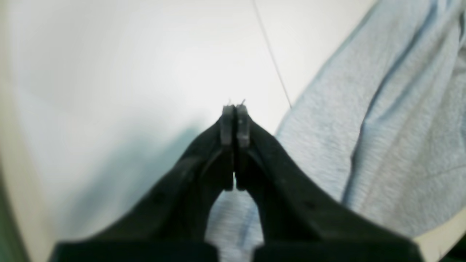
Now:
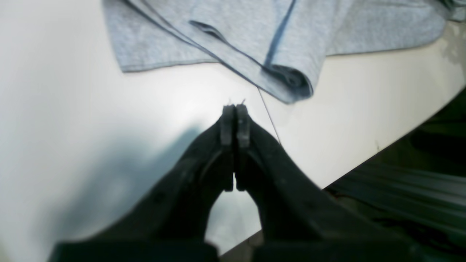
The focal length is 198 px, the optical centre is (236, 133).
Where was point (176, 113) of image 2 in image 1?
[242, 212]
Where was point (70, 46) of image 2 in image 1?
[162, 148]
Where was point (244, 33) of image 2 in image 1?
[311, 140]
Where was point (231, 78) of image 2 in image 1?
hidden
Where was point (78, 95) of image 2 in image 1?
hidden
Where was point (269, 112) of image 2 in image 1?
hidden
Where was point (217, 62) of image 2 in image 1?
hidden
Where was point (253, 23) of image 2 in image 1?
[320, 130]
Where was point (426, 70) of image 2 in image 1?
out of view
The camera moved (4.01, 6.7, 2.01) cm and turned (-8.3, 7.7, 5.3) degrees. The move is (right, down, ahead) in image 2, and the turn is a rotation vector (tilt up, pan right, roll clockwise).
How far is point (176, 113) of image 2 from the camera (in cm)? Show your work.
In image 1: (242, 212)
Lens distortion: small
Corrected for the turn = (242, 212) rotated by (8.3, -7.7, -5.3) degrees = (221, 181)
Shift in y = 181 - 113 = 68 px
Pixels from centre = 181 - 133 = 48 px
Depth = (focal length * move down - pixels from centre * move ahead) / shift = (198 * 6.7 - 48 * 2.01) / 68 = (1326.6 - 96.48) / 68 = 1230.12 / 68 = 18.1 cm
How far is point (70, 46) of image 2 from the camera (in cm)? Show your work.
In image 1: (162, 148)
Lens distortion: small
Corrected for the turn = (162, 148) rotated by (8.3, -7.7, -5.3) degrees = (131, 128)
Shift in y = 128 - 46 = 82 px
Pixels from centre = 128 - 133 = -5 px
Depth = (focal length * move down - pixels from centre * move ahead) / shift = (198 * 6.7 - (-5) * 2.01) / 82 = (1326.6 - (-10.05)) / 82 = 1336.65 / 82 = 16.3 cm
